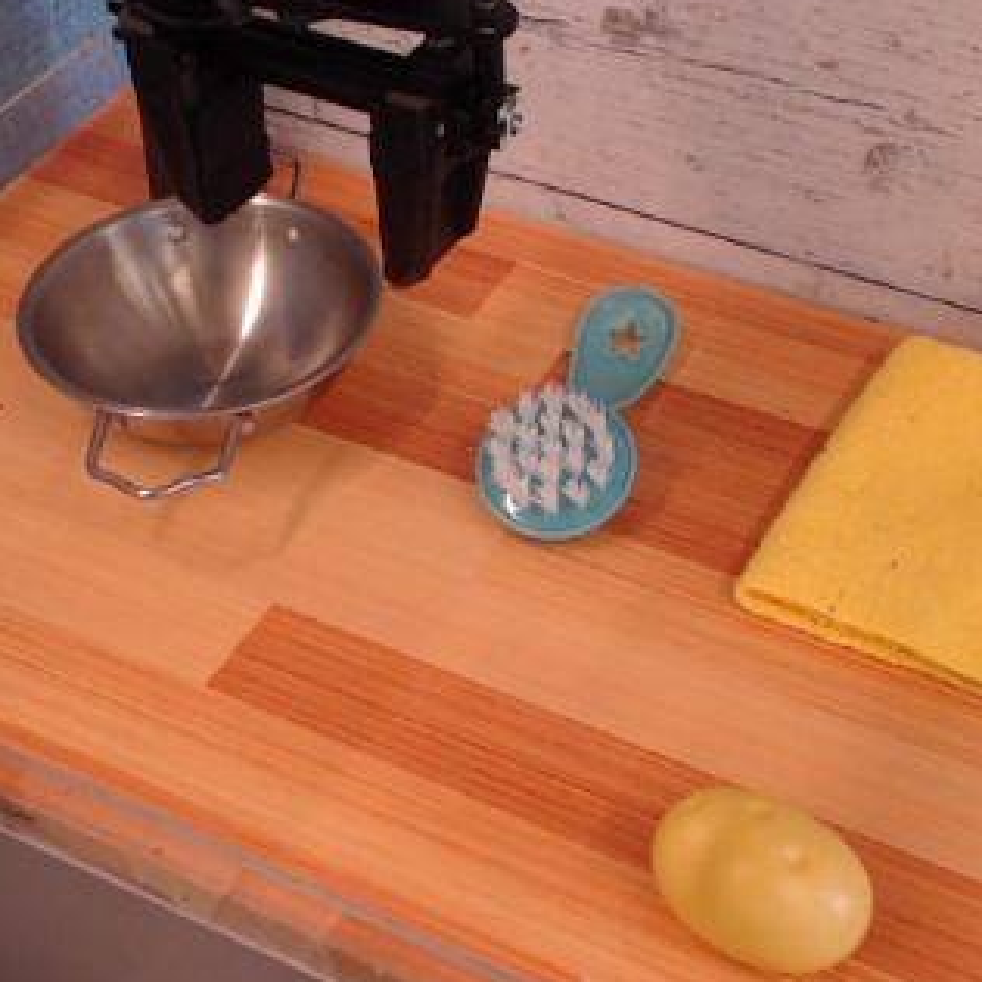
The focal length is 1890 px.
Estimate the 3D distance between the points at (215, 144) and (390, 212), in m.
0.056
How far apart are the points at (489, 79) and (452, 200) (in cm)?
4.5
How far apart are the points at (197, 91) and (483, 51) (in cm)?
7.8
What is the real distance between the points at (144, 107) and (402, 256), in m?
0.069
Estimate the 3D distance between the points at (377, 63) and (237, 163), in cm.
6.1
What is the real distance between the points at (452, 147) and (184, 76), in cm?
6.6
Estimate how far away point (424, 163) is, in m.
0.394
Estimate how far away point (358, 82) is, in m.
0.401
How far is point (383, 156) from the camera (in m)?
0.398
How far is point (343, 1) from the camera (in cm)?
38.4
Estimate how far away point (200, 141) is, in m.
0.432
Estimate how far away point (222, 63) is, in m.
0.418
